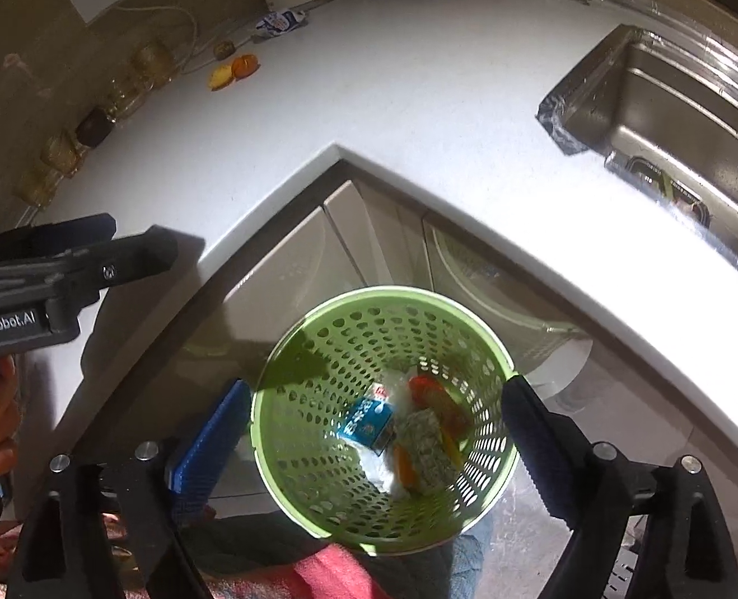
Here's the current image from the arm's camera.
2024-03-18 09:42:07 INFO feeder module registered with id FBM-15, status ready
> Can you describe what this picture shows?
A gripper is positioned around a green plastic basket with some rubbish in it, below a white kitchen counter with a metal sink on the right.
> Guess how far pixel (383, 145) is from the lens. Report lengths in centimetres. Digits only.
23.2
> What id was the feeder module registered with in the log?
The feeder module was registered with the id FBM-15.
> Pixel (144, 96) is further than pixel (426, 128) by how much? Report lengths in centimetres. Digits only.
23.9
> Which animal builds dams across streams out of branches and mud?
Beavers build dams out of branches and mud.
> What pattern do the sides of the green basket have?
Rows of small holes.
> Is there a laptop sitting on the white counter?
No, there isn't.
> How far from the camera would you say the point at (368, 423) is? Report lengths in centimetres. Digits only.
49.6
